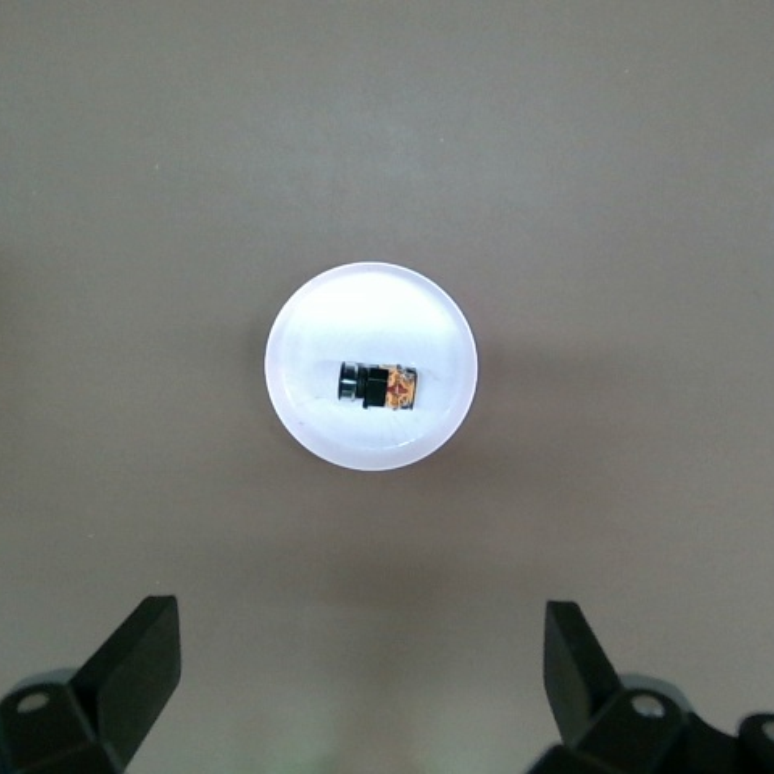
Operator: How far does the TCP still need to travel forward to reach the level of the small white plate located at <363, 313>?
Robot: about 398 millimeters
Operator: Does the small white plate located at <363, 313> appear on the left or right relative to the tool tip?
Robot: left
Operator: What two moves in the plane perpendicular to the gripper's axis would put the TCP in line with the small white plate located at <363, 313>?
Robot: left 25 millimeters, then up 81 millimeters
